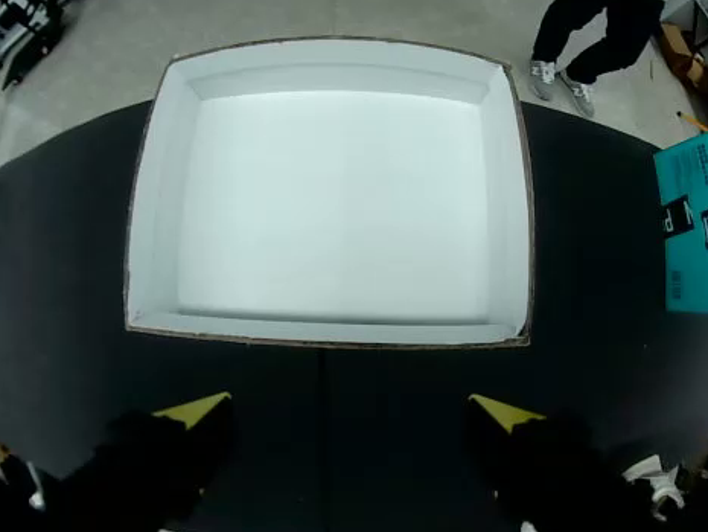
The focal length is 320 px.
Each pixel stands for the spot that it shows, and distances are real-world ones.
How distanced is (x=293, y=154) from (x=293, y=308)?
0.583ft

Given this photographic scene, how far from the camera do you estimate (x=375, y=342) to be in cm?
24.9

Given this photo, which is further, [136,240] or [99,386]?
[99,386]

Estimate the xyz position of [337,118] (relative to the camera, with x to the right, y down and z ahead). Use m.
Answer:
(-0.019, -0.178, 0.358)

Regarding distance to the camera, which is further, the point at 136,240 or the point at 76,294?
the point at 76,294

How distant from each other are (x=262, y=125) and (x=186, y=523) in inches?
23.39

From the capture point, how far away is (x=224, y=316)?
348 mm

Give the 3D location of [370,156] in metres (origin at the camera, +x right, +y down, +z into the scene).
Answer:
(0.020, -0.127, 0.357)

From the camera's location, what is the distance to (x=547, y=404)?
1.134 ft

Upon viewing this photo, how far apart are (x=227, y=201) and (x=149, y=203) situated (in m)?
0.096

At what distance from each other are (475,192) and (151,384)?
0.479 metres

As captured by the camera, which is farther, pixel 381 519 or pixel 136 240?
pixel 381 519

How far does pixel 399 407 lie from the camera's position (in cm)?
34.5

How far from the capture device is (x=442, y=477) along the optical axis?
33.9 cm

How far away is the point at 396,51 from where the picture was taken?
0.269 metres

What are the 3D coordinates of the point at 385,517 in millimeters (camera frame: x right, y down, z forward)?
(47, 338, 335)

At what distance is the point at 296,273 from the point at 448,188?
7.87 inches

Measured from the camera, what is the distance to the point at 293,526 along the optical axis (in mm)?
333

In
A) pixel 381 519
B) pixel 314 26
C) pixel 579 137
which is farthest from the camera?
pixel 314 26

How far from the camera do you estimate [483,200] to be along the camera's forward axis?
357 millimetres

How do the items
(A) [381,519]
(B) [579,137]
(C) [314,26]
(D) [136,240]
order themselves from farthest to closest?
(C) [314,26]
(B) [579,137]
(A) [381,519]
(D) [136,240]

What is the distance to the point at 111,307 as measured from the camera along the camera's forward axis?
348mm

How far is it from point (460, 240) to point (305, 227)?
17.6 cm
